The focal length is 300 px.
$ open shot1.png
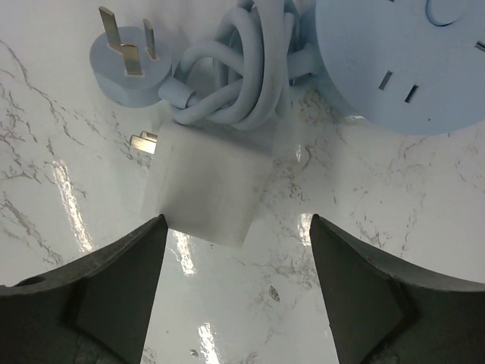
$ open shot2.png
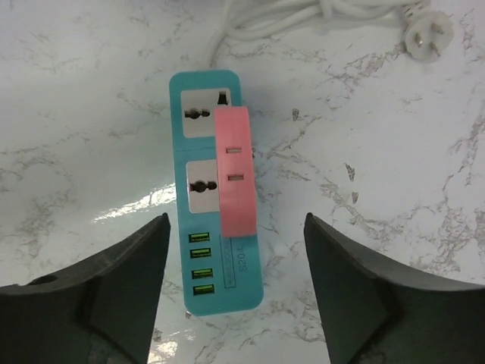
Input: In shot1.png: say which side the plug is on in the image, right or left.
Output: left
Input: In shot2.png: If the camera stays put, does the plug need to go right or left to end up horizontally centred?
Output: left
